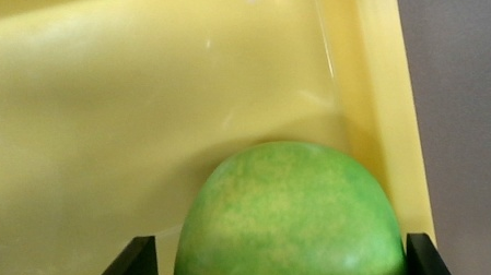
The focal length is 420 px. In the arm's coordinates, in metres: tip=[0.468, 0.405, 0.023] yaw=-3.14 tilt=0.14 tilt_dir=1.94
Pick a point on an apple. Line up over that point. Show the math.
Apple: pixel (291, 251)
Spot straight below the gripper: (281, 242)
Error right in the picture ≈ 0.003 m
Error up in the picture ≈ 0.025 m (measured parallel to the ground, though from here the point appears below the landing spot)
Picture right, in the arm's axes = (cos(yaw), sin(yaw)) = (cos(-3.14), sin(-3.14)) = (-1.000, -0.002)
Picture up, in the arm's axes = (-sin(yaw), cos(yaw)) = (0.002, -1.000)
Move = error right · picture right + error up · picture up = 0.003 · (-1.000, -0.002) + 0.025 · (0.002, -1.000) = (-0.003, -0.025) m
New position = tip + move = (0.468, 0.405) + (-0.003, -0.025) = (0.465, 0.380) m
Length of the move = √((-0.003)² + (-0.025)²) = 0.025 m
Lined up to begin with (within 0.02 m)? 0.025 ≥ 0.02, so no
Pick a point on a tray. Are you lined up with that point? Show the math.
Tray: pixel (150, 35)
Spot straight below the gripper: (281, 242)
Error right in the picture ≈ -0.049 m
Error up in the picture ≈ 0.079 m
Picture right, in the arm's axes = (cos(yaw), sin(yaw)) = (cos(-3.14), sin(-3.14)) = (-1.000, -0.002)
Picture up, in the arm's axes = (-sin(yaw), cos(yaw)) = (0.002, -1.000)
Move = error right · picture right + error up · picture up = -0.049 · (-1.000, -0.002) + 0.079 · (0.002, -1.000) = (0.049, -0.079) m
New position = tip + move = (0.468, 0.405) + (0.049, -0.079) = (0.517, 0.326) m
Length of the move = √(0.049² + (-0.079)²) = 0.093 m
Lined up (within 0.02 m)? 0.093 ≥ 0.02, so no
